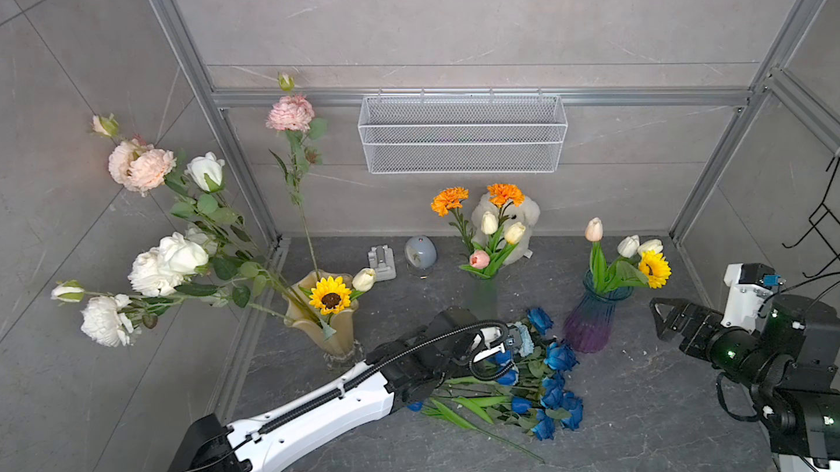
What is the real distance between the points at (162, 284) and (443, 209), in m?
0.469
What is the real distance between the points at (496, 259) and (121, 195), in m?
0.672
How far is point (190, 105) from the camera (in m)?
0.901
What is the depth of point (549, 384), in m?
0.841
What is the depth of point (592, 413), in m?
0.901
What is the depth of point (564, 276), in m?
1.143
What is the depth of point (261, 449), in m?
0.432
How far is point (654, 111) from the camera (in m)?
0.981
